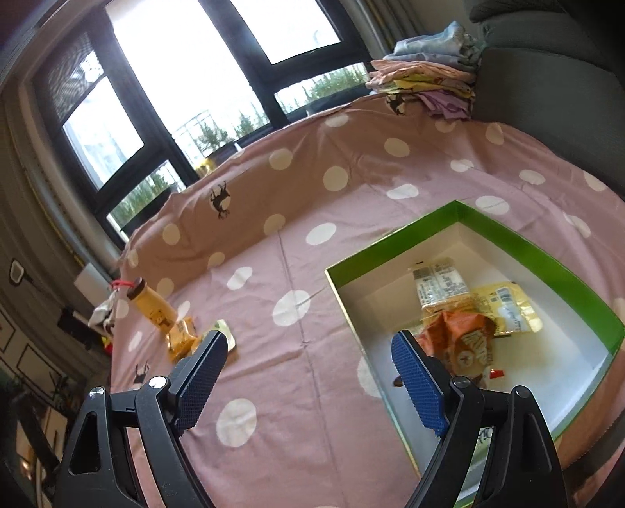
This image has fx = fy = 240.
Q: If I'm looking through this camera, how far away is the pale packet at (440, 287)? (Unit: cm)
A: 22.6 cm.
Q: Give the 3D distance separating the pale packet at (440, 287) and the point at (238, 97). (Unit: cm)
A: 135.8 cm.
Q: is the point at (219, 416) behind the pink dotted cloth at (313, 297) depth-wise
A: No.
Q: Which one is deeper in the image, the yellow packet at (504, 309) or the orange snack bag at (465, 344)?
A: The yellow packet.
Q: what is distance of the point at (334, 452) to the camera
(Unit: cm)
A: 18.1 cm.
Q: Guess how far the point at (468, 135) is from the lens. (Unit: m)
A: 0.470 m.
